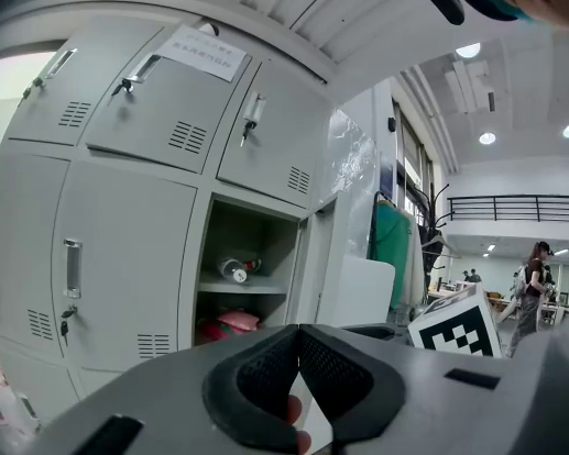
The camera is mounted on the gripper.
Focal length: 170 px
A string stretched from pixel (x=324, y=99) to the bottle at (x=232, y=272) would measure 0.671m.
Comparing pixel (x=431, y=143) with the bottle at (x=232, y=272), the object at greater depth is pixel (x=431, y=143).
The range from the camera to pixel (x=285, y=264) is 0.571m.
